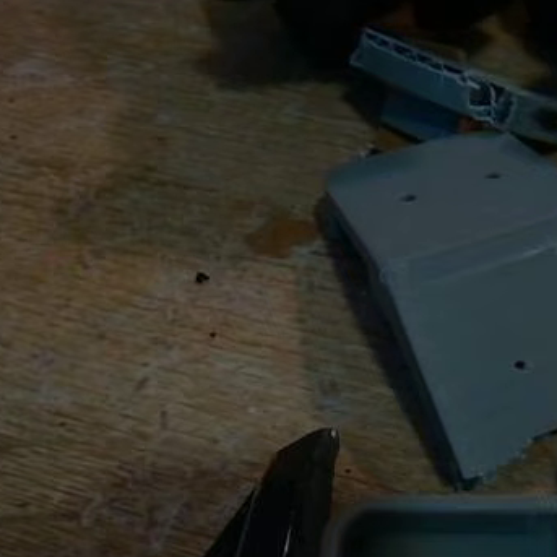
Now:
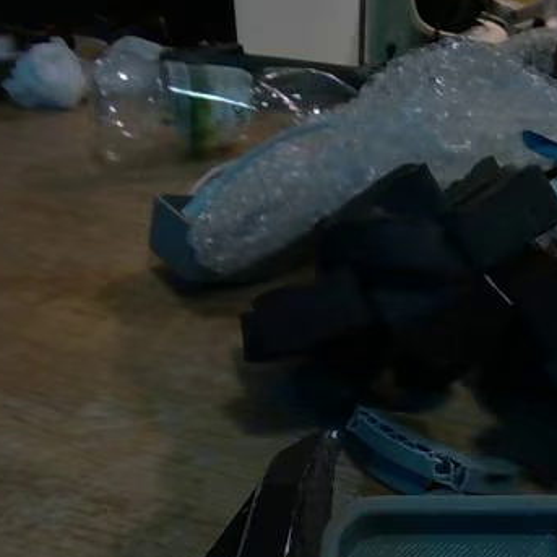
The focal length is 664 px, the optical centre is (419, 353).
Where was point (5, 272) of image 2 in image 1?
out of view
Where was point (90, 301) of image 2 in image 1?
out of view
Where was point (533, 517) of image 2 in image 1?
on the gripper
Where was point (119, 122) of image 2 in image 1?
out of view
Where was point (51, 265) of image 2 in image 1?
out of view
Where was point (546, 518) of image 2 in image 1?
on the gripper
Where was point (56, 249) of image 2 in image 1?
out of view
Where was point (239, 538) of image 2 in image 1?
on the gripper
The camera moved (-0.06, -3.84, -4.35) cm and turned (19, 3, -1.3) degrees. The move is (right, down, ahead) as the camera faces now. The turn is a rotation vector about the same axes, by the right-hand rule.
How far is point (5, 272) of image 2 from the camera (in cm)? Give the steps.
Match in image 1: out of view, so can't triangulate
Depth ≈ 31.0 cm
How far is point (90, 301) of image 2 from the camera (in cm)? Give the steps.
Match in image 1: out of view, so can't triangulate
Depth ≈ 29.4 cm
